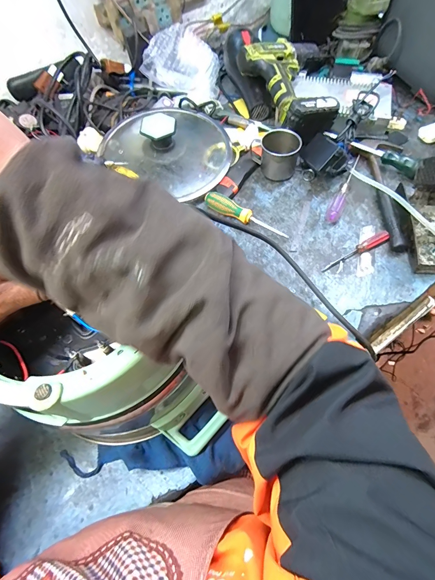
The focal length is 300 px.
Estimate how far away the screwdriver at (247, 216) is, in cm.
50.4
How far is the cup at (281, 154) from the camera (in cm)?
54.9
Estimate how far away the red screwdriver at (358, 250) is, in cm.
47.0
